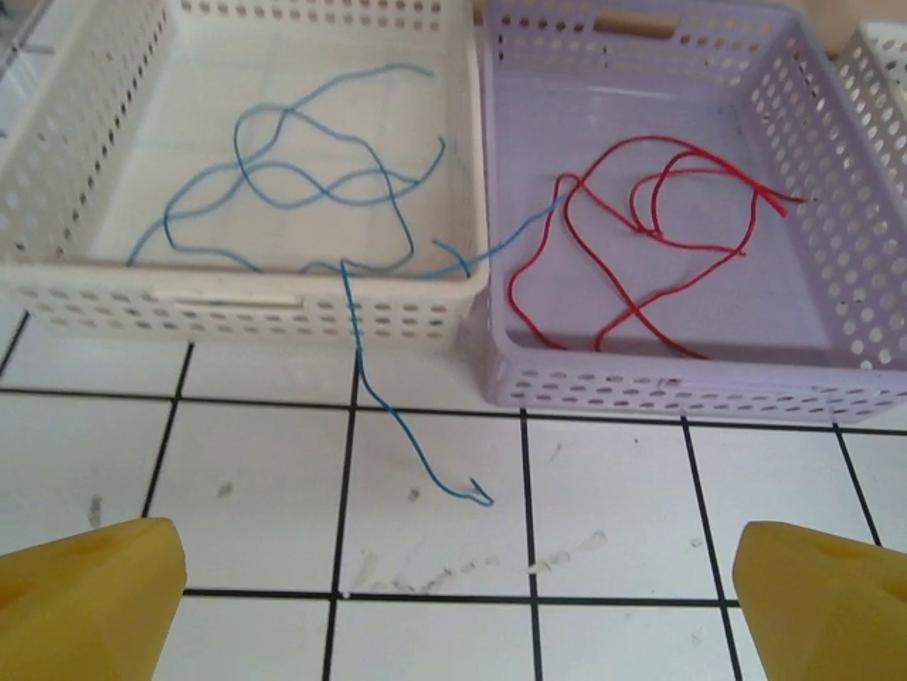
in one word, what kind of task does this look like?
sorting
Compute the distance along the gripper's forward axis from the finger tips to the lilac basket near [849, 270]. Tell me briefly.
281 mm or so.
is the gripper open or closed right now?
it's open
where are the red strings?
they're in the purple basket.
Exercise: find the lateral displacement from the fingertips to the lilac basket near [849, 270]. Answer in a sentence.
My estimate is 259 mm to the right.
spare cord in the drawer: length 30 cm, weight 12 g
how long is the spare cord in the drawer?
30 cm
